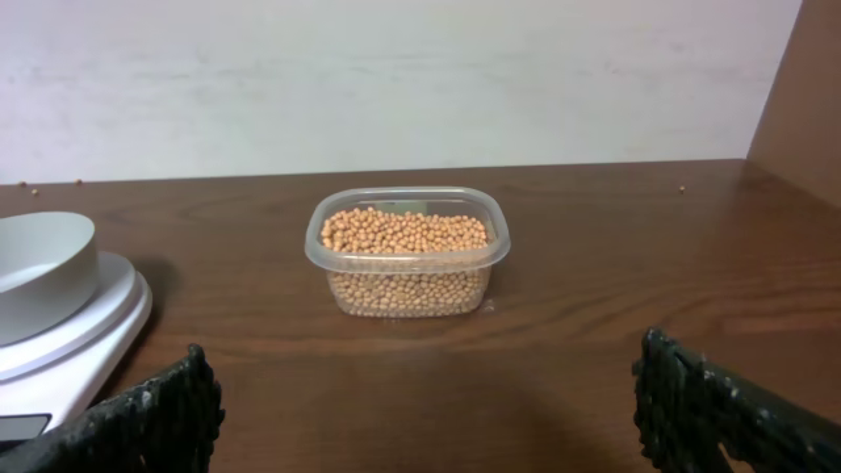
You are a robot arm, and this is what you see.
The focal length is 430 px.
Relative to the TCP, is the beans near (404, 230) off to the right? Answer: no
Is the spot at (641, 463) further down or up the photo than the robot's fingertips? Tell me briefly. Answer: The spot at (641, 463) is further down in the photo.
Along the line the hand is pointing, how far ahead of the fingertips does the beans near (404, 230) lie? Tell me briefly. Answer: Looking down the gripper's axis, the fingertips are behind the beans near (404, 230) by 270 mm.
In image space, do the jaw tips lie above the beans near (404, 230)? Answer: No.
